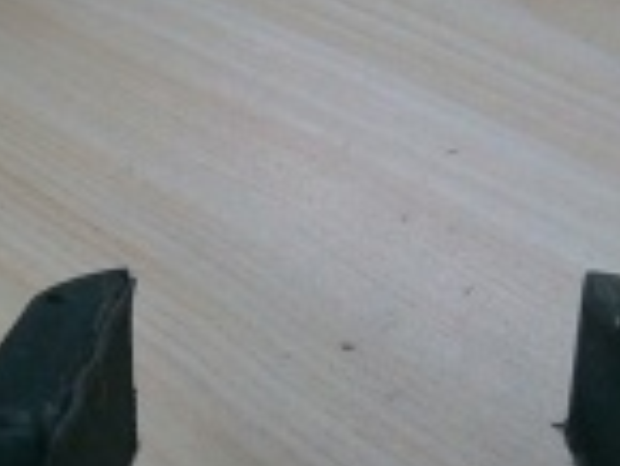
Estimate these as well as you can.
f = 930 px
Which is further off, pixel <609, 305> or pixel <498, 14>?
pixel <498, 14>
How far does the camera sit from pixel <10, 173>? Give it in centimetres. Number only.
19
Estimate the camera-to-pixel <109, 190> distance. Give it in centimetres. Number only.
18
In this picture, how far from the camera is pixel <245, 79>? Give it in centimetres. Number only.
19
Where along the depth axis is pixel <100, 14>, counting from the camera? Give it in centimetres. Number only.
21
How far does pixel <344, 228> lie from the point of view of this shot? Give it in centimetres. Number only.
17
